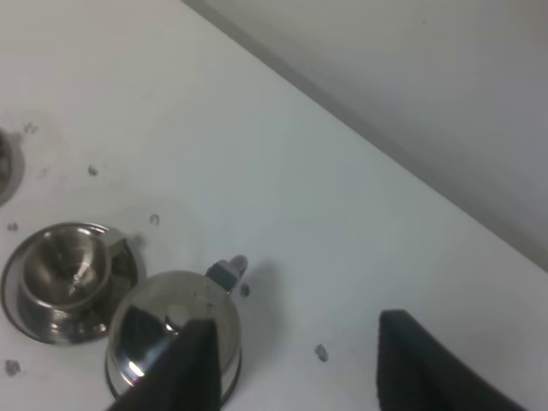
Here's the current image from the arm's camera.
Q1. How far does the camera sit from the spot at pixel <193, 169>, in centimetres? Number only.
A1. 45.2

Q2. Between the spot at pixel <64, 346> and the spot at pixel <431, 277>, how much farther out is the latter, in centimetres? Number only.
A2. 7.5

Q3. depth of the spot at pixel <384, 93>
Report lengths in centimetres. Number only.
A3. 50.5

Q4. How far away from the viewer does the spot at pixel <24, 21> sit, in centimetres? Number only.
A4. 49.3

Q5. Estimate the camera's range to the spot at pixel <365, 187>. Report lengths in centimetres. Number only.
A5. 47.5

